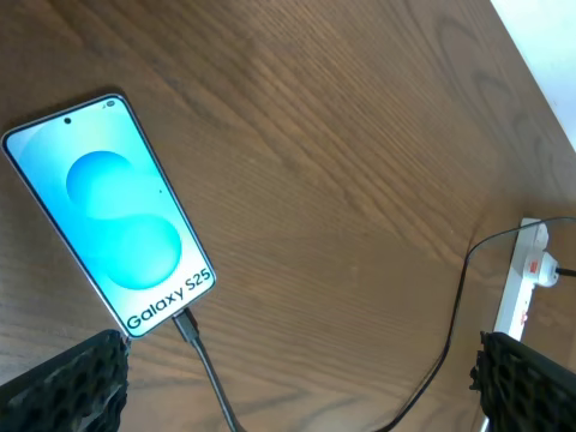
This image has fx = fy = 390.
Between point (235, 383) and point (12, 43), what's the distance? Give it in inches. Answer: 10.8
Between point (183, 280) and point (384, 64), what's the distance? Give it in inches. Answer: 11.4
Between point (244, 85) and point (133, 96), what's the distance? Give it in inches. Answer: 3.3
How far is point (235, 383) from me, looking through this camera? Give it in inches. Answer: 12.6
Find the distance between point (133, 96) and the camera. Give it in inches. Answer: 9.9
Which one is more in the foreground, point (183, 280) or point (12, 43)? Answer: point (12, 43)
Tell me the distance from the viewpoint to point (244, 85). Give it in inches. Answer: 11.8
